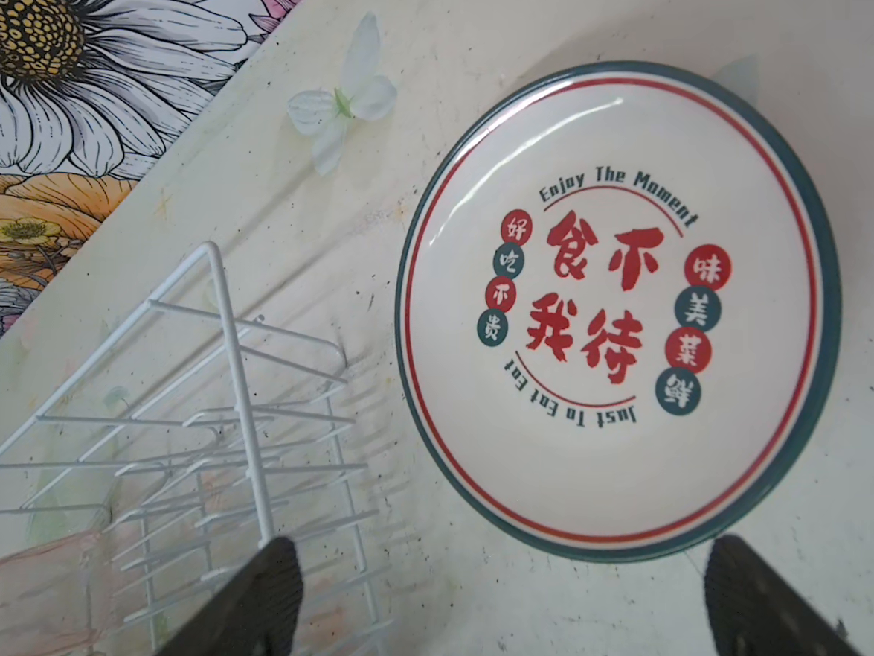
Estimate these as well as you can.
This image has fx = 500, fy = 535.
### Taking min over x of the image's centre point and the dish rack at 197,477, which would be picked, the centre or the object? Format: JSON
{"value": "the object"}

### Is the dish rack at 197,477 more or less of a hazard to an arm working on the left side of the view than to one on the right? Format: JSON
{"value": "more"}

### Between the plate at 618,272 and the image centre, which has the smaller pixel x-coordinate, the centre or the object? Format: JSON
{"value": "the centre"}

